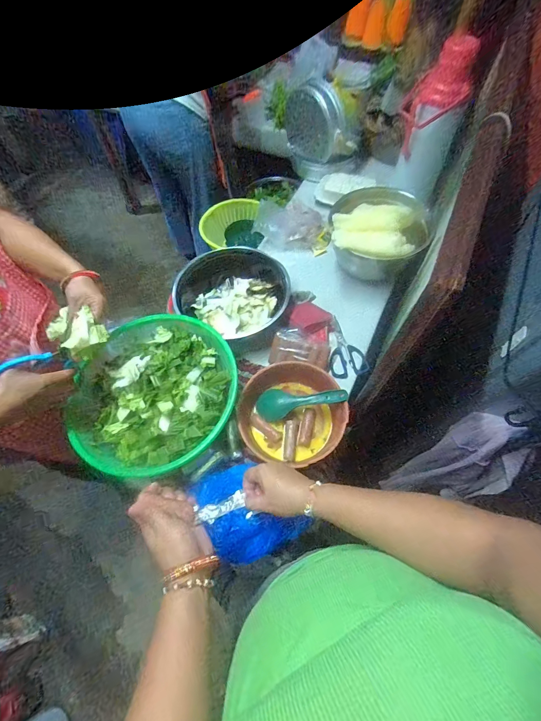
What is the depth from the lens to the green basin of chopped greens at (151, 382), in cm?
63.8
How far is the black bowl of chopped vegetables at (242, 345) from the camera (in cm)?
82.7
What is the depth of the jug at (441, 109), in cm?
83.4
